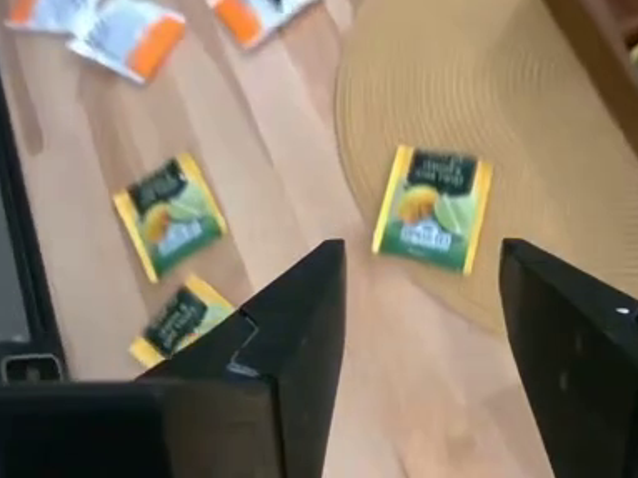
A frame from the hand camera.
How far is it, along the gripper's heading, from the fingertips to the green-and-yellow tea sachet at (x=430, y=219), in inches? A rough figure will do.
About 9 inches
